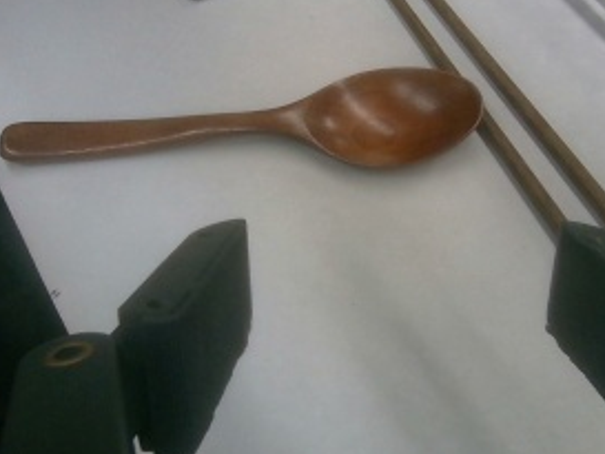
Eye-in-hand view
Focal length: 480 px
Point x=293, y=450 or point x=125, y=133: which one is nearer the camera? Point x=293, y=450.
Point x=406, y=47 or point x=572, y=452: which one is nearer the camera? Point x=572, y=452.
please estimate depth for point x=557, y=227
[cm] Approx. 17.1 cm.
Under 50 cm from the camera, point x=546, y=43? Yes.
